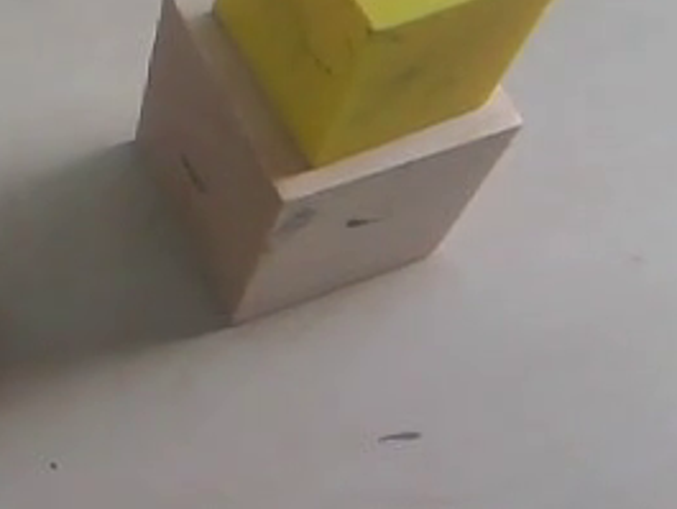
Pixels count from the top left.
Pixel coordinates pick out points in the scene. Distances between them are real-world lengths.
As the crow flies, the spot at (287, 175) to the spot at (34, 147) is 11.9cm.
Between the spot at (34, 147) and the spot at (21, 487), the one that comes first in depth is the spot at (21, 487).
Relative to the camera, the spot at (524, 259) sits at a depth of 45.0cm.
The camera sees the spot at (545, 47) at a depth of 50.1cm.
In this image, the depth of the spot at (491, 19) is roughly 32.1cm.
distance from the spot at (545, 47) to the spot at (524, 259) is roughly 9.6cm
Comparing how far the spot at (287, 175) and the spot at (624, 147) are from the camera, the nearer is the spot at (287, 175).
